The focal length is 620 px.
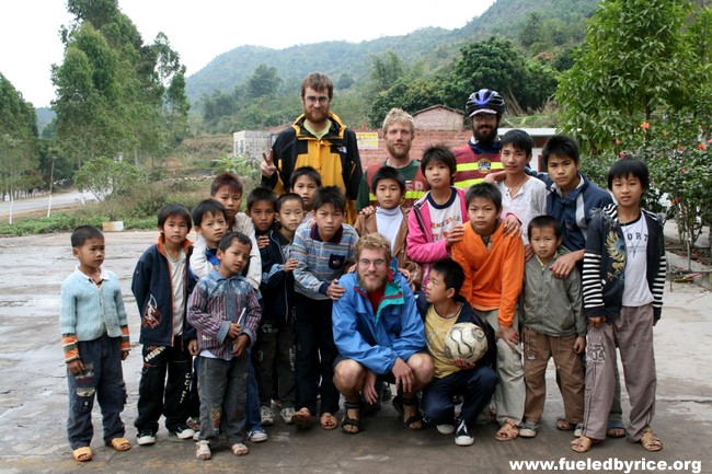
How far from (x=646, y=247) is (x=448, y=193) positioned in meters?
1.26

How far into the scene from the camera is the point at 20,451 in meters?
3.76

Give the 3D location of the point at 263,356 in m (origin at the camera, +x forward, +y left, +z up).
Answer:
(4.17, 0.63, -0.81)

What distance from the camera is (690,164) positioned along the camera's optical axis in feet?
26.5

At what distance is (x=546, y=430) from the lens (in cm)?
389

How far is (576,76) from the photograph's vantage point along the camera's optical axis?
36.4ft

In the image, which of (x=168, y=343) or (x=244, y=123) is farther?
(x=244, y=123)

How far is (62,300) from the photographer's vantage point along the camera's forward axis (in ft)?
11.9

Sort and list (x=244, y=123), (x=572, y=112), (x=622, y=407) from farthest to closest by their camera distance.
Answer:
(x=244, y=123), (x=572, y=112), (x=622, y=407)

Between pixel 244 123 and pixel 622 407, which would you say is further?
pixel 244 123

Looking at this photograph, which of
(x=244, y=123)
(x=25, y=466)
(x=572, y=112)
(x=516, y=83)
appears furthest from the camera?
(x=244, y=123)

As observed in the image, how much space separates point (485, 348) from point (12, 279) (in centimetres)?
1000

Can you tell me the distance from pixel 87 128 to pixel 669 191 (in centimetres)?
3084

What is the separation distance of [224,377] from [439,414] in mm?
1329

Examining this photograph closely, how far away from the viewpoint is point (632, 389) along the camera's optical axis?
361cm

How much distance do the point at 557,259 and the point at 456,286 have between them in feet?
2.09

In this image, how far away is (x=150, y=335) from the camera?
381cm

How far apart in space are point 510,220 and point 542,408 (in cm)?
120

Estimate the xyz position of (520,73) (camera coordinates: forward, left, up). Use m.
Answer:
(32.16, -8.61, 8.52)

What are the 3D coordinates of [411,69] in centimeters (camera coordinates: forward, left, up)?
(5300, -476, 1442)

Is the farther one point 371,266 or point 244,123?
point 244,123

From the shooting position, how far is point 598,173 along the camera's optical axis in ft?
34.2

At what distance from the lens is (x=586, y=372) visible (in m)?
3.69
